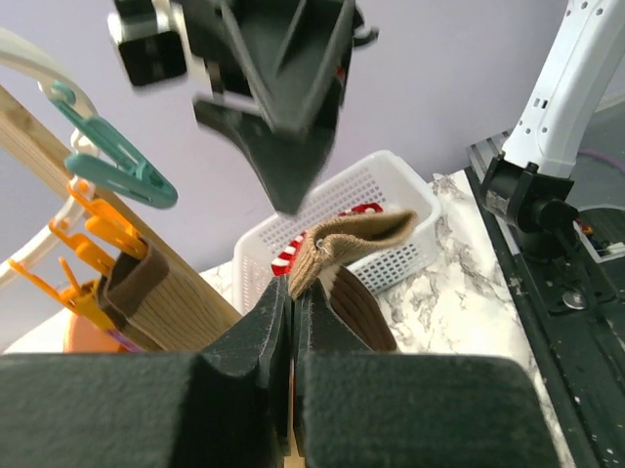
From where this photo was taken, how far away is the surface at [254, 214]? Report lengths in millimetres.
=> 891 mm.
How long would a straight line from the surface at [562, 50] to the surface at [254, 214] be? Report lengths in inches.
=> 25.9 in.
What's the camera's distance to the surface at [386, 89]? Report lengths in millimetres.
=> 687 mm.
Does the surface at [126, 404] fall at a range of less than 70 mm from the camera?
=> Yes.
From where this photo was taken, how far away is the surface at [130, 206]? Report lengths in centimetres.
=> 90.2 cm.
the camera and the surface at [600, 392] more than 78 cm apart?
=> No.
